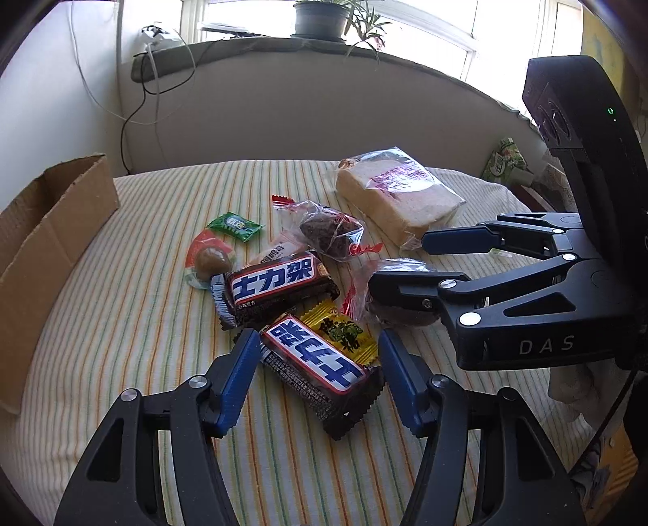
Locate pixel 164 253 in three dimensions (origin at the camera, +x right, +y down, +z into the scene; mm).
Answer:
(-122, -12, 170)

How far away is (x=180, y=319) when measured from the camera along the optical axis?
0.449 feet

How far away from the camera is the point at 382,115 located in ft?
1.832

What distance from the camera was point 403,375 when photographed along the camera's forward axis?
0.079 m

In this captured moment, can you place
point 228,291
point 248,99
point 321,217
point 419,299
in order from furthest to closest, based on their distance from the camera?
point 248,99
point 321,217
point 228,291
point 419,299

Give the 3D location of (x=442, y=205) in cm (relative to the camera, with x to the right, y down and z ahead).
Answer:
(10.9, -5.6, 19.8)

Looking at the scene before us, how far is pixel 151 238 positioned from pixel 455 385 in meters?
0.229

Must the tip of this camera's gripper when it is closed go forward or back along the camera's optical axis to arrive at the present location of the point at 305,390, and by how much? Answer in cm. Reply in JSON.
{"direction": "back", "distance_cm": 2.4}

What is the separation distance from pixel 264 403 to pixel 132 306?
0.368 feet

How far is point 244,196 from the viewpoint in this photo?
0.753ft

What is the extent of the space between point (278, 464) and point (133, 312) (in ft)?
0.429

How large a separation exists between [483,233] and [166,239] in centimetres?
24.0

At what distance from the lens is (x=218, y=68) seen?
15.47 inches

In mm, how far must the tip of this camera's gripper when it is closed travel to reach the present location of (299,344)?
16

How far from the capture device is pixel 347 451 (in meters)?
0.099

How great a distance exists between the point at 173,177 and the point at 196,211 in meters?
0.090

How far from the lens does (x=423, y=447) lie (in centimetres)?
10.0

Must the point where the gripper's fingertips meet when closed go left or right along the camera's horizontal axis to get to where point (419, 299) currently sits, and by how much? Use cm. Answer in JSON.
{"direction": "right", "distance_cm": 4.5}

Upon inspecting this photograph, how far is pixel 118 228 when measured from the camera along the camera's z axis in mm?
182

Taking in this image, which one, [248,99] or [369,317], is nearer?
[369,317]

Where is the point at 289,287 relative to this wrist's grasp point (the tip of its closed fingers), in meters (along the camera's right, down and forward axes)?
(-0.017, -0.024, 0.014)

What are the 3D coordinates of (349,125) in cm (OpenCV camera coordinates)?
(7.8, -37.2, 56.6)

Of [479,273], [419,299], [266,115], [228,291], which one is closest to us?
[419,299]

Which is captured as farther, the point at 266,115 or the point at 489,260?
the point at 266,115

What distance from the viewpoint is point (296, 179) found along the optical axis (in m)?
0.261

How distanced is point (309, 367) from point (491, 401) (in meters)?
0.080

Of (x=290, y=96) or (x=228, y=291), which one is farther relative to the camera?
(x=290, y=96)
